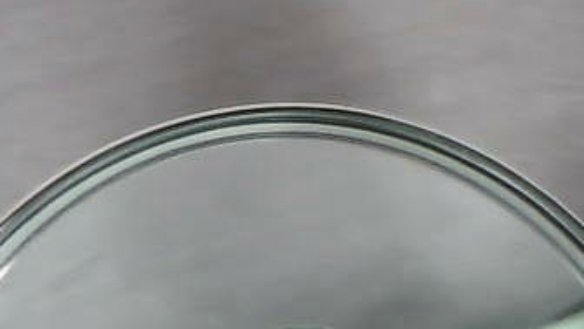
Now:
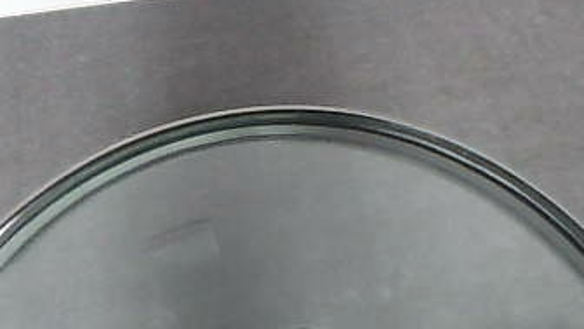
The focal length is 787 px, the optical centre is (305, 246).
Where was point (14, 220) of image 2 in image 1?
moved
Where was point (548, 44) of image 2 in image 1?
out of view
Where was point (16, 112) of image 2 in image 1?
out of view
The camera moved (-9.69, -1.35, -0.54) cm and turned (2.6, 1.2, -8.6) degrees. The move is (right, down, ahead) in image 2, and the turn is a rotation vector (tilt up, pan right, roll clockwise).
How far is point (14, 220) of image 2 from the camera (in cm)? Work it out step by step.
In image 1: it moved, so can't triangulate
Estimated depth ≈ 16.9 cm
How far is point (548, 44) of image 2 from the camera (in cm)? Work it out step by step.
In image 1: out of view, so can't triangulate
Estimated depth ≈ 48.1 cm
